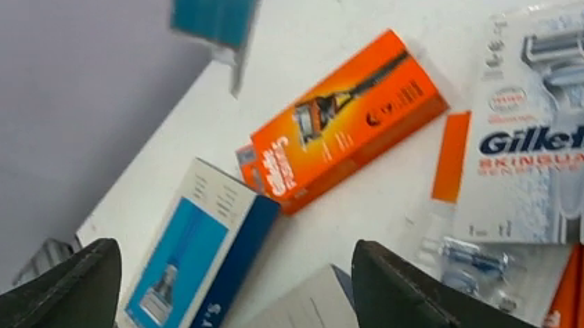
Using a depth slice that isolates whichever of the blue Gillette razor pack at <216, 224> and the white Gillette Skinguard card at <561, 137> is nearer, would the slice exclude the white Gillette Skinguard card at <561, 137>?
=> No.
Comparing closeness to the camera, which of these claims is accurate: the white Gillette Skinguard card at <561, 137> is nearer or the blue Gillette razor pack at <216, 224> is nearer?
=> The white Gillette Skinguard card is nearer.
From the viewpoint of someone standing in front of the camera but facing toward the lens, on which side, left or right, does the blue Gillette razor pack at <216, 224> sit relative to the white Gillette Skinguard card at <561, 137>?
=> Right.
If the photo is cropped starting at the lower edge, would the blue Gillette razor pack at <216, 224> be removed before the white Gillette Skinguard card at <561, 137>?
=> Yes.
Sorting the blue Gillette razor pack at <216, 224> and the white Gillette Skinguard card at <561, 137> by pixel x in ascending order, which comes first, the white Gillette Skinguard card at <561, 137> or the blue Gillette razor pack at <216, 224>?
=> The blue Gillette razor pack.
